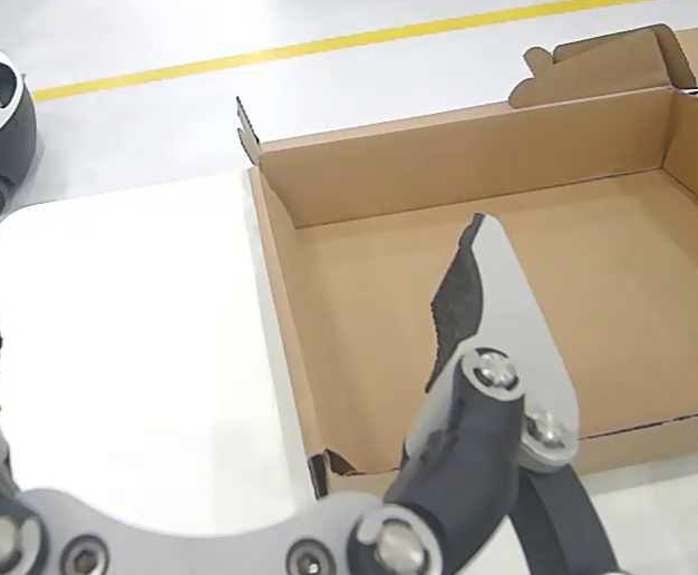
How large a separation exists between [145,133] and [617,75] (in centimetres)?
152.4

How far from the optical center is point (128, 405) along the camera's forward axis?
1.092 ft

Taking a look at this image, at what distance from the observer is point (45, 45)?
6.849 ft

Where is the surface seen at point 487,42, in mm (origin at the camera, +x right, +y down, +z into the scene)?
(508, -880, 1995)

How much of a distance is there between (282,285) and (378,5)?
2259mm

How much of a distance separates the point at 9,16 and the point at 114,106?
1312 millimetres

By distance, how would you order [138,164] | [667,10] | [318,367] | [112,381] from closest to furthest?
1. [318,367]
2. [112,381]
3. [138,164]
4. [667,10]

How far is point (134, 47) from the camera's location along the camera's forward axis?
2.046m

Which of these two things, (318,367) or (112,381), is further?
(112,381)

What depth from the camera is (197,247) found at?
41.7 cm

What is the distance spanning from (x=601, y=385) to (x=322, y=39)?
198.5 cm

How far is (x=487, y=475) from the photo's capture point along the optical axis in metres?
0.080

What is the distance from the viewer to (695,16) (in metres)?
2.107

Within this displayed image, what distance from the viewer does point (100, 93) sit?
71.93 inches

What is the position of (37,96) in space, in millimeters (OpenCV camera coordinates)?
(-1210, -742, 1815)

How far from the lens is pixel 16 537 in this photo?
5.9cm

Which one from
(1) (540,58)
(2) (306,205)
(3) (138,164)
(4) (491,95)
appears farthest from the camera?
(4) (491,95)

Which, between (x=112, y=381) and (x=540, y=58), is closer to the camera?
(x=112, y=381)

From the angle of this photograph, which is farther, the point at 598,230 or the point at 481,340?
the point at 598,230

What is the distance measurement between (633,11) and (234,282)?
2313mm

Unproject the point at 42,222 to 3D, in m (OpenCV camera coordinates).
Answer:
(-0.266, -0.052, 0.423)

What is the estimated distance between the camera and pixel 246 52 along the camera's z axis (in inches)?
78.24

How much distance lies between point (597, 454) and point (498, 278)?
0.211m
